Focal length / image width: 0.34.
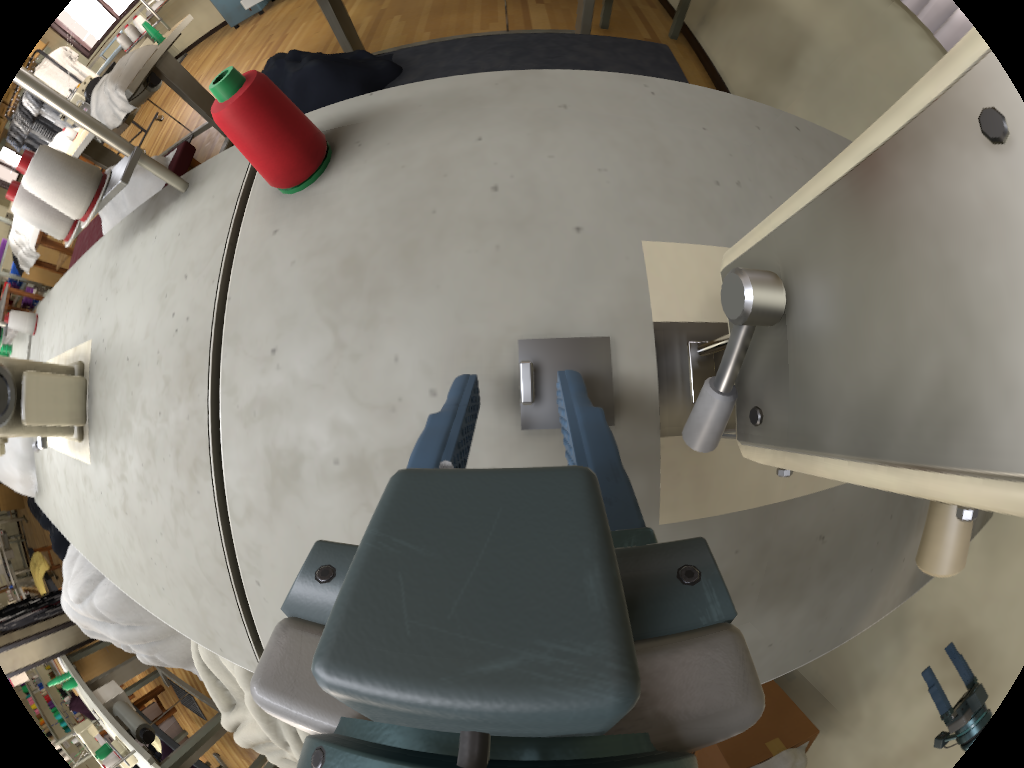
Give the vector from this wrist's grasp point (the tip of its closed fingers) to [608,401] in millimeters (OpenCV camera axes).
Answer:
(53, 8, 29)

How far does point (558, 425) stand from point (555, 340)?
0.049 m

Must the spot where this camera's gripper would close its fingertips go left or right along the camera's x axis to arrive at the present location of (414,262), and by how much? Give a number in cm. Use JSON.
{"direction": "left", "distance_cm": 6.6}

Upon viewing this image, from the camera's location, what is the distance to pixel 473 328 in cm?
20.6

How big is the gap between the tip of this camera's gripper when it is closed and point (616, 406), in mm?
66

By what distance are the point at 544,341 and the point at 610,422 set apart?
6.0 centimetres

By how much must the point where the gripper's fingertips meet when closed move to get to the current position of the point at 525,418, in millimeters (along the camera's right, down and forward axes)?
(5, 18, 31)

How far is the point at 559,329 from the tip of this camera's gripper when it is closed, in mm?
55

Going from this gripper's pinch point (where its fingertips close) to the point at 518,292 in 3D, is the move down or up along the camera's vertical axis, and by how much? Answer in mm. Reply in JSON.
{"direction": "up", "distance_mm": 57}

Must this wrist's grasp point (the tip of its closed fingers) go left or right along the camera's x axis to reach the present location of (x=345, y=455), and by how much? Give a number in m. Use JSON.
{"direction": "left", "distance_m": 0.109}

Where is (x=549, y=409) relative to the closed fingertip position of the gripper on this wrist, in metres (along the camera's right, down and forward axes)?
(0.018, 0.013, 0.030)

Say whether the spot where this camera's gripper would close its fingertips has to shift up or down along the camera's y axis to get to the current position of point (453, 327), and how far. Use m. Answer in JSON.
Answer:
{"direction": "up", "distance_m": 0.036}

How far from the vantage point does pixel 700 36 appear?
924 millimetres

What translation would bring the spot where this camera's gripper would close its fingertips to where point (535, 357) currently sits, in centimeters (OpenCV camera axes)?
(1.1, -1.7, 3.3)

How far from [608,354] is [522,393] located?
57 millimetres

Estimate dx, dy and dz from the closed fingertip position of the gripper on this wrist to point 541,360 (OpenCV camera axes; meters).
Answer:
(0.014, -0.015, 0.033)

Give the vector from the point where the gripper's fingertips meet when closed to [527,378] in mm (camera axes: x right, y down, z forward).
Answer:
(5, -5, 18)

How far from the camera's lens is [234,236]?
0.231 m

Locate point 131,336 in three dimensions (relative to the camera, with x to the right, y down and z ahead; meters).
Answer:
(-0.432, -0.054, 0.228)

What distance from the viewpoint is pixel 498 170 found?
0.214 m
